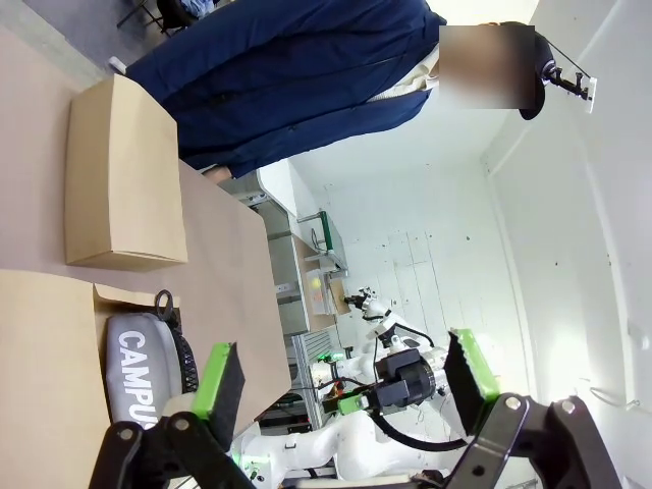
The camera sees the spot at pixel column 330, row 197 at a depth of 150.4 inches.
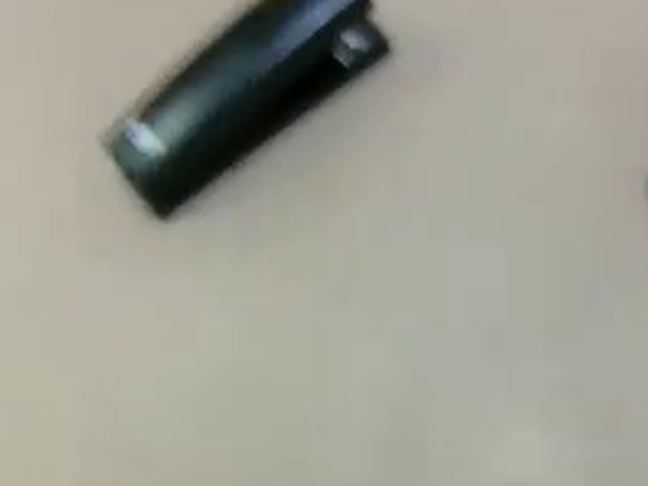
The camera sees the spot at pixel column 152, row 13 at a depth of 15.2 inches.
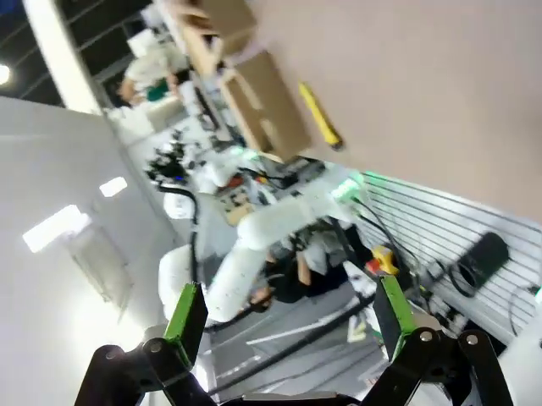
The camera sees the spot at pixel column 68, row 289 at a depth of 82.3 inches.
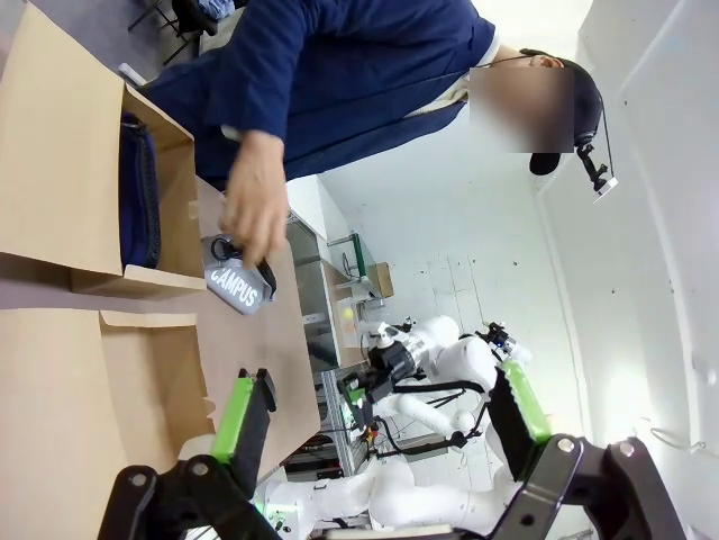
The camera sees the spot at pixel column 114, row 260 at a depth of 13.9 inches.
